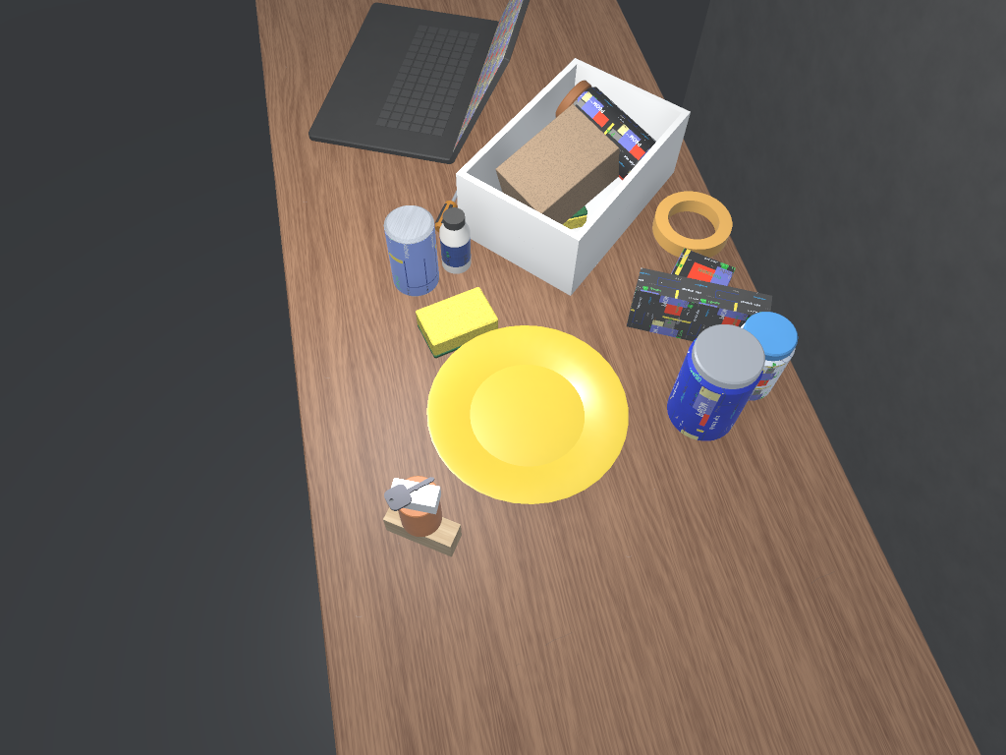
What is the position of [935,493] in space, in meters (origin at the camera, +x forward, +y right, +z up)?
(1.270, 0.707, -0.190)

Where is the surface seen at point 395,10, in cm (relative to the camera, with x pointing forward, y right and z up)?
(141.1, -19.5, 66.7)

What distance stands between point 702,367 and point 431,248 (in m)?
0.391

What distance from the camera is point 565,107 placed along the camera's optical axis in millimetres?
1117

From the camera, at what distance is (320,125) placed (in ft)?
4.129

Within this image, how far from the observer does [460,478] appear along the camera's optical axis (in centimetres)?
94.6

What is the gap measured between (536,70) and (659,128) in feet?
0.976

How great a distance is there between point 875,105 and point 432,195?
719mm

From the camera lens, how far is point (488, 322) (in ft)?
3.415

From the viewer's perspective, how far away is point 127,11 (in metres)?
2.557

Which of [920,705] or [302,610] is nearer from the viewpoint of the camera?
[920,705]

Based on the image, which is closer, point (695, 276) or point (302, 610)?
point (695, 276)

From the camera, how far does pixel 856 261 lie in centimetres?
136.5

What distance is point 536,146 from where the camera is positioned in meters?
1.077

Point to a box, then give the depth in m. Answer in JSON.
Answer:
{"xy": [690, 305], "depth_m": 1.006}

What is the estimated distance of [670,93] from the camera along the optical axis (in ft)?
7.846

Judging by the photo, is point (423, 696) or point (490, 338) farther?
point (490, 338)

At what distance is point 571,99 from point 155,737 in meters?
1.360

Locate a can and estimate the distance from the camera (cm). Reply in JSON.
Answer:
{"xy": [412, 250], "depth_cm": 101.2}
